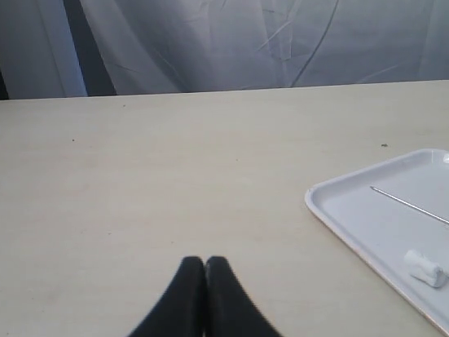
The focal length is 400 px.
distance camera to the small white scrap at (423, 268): 323mm
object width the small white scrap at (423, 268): 18mm
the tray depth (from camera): 369mm
